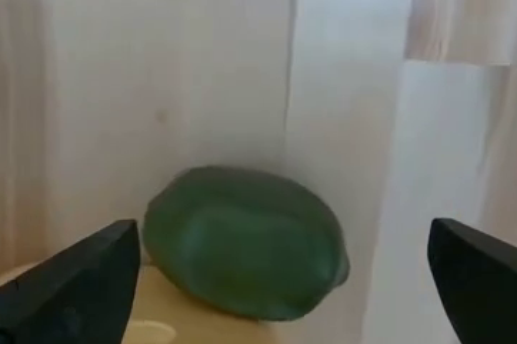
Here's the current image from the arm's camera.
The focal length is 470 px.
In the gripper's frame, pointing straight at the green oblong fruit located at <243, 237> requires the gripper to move down.
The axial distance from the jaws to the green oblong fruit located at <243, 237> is 1.4 inches.
